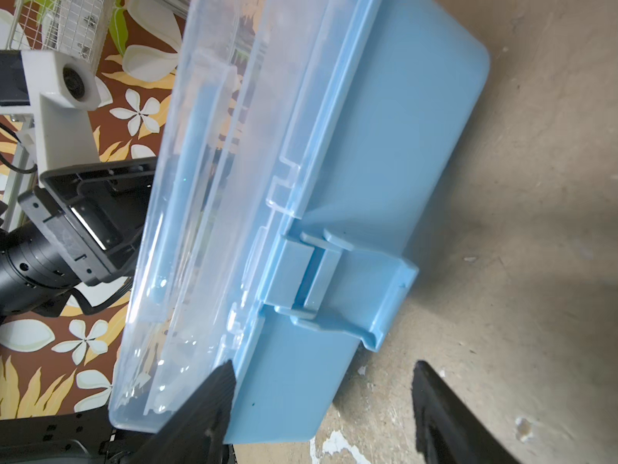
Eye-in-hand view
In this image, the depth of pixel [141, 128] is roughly 25.0 in.
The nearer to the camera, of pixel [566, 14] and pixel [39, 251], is pixel [566, 14].
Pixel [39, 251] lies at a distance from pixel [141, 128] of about 21.5 in.
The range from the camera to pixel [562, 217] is 4.2 in.
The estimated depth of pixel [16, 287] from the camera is 7.9 in.
